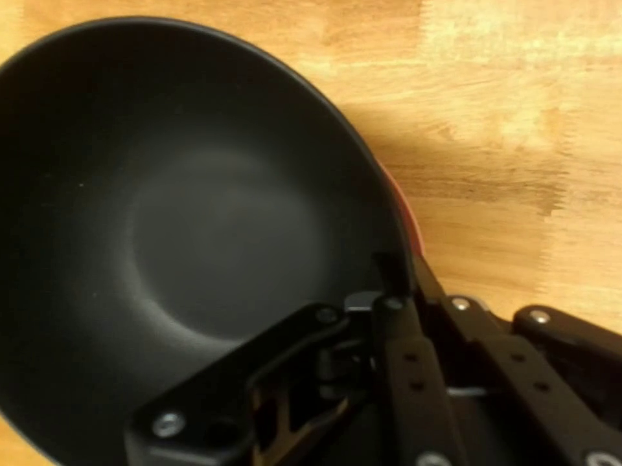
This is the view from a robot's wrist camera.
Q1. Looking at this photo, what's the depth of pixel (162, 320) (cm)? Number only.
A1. 22.6

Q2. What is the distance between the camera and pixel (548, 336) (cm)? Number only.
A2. 11.3

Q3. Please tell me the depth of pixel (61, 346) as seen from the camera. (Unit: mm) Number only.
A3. 200

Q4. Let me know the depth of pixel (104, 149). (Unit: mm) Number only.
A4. 197

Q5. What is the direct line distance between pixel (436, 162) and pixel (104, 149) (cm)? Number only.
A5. 17.5

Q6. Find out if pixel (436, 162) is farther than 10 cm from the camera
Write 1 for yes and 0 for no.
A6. 1

